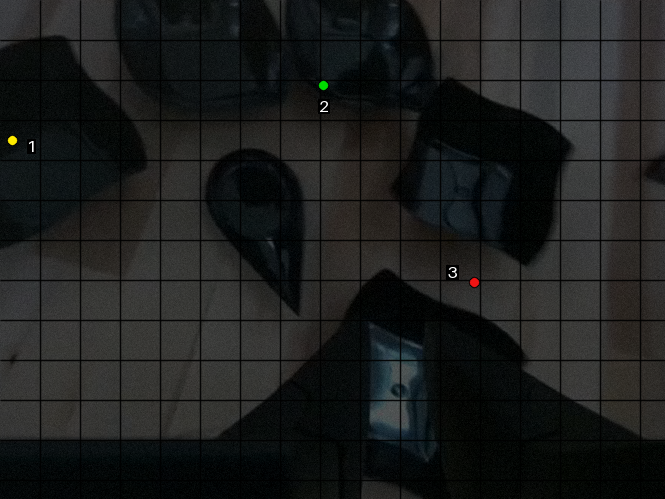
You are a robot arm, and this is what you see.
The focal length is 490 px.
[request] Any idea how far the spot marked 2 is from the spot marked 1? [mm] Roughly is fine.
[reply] 157 mm
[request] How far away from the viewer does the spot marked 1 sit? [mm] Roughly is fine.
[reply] 232 mm
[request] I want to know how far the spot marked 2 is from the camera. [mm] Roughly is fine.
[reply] 280 mm
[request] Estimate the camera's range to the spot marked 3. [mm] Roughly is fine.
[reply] 275 mm
